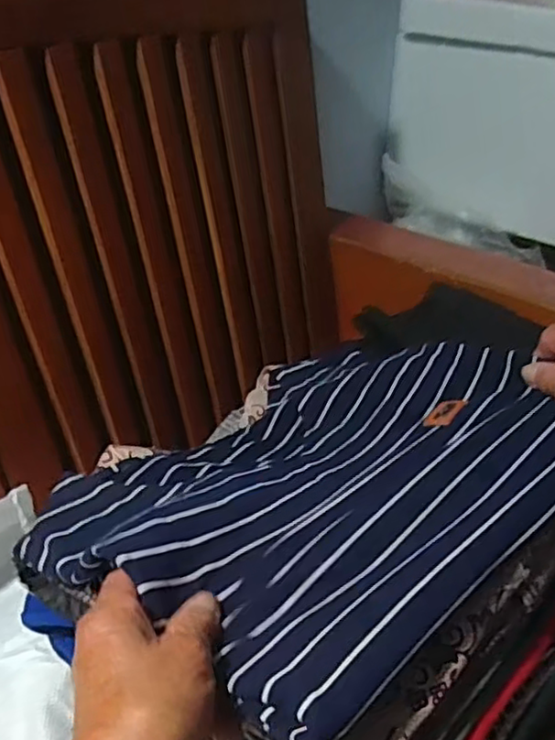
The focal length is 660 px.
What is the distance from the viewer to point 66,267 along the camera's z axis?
63.6cm

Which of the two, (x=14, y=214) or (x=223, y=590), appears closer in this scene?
(x=223, y=590)

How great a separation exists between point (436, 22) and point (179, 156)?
499mm

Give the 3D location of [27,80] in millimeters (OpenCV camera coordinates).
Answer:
(-191, -218, 588)

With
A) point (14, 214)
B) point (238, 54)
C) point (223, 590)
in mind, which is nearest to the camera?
point (223, 590)

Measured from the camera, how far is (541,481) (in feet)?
1.25

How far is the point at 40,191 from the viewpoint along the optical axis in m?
0.61

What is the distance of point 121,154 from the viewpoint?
658 mm

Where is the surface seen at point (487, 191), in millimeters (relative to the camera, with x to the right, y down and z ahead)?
(342, -277, 1108)

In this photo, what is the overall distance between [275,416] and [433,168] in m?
0.75

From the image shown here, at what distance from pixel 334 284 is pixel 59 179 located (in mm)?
393

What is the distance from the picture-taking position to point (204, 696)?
258 mm

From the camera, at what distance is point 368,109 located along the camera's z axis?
1.08m

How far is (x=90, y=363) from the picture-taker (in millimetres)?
668

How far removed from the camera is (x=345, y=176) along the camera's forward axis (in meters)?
1.10

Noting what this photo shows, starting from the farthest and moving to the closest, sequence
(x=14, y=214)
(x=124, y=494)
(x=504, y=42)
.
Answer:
(x=504, y=42), (x=14, y=214), (x=124, y=494)

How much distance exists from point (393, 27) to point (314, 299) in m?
0.42

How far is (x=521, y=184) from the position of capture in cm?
106.9

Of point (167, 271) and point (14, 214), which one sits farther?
point (167, 271)

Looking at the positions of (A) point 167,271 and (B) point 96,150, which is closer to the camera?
(B) point 96,150

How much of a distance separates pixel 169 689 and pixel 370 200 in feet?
3.24

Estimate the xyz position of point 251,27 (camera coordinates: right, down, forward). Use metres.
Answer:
(-0.021, -0.333, 0.742)

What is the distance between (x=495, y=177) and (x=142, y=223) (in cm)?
64.0
